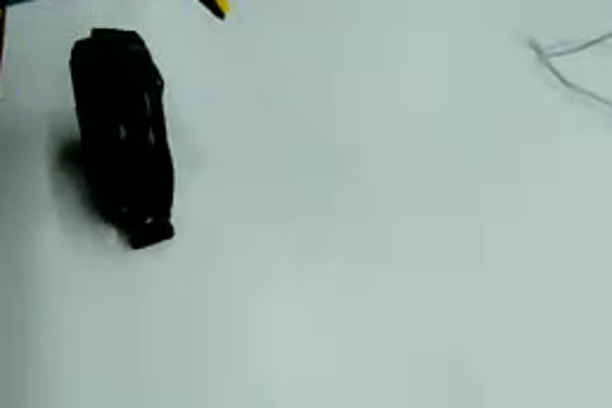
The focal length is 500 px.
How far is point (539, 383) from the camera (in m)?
0.198
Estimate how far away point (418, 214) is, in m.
0.280
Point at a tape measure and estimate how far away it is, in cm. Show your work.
Location: (122, 136)
Opposite edges: (110, 29), (138, 248)
Size in the image = √((138 - 110)² + (248 - 29)²) = 221 px
Actual size ≈ 11.4 cm
Depth = focal length × actual size / size in the image = 500 × 11.4 / 221 = 25.8 cm
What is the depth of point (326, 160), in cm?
31.2
